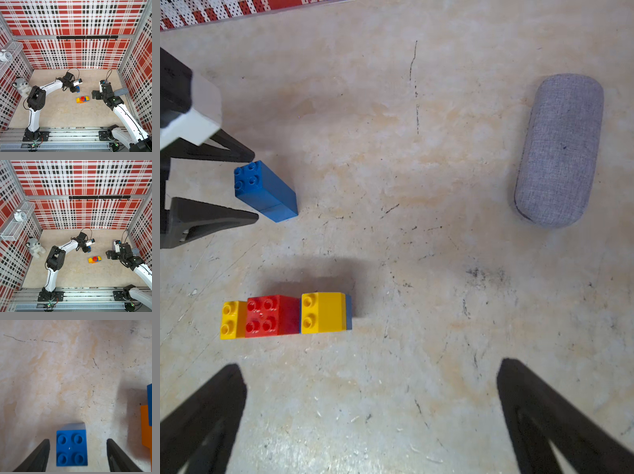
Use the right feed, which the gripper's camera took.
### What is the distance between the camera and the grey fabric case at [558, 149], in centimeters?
25.7 centimeters.

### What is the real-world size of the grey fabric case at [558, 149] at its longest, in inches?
6.4 inches.

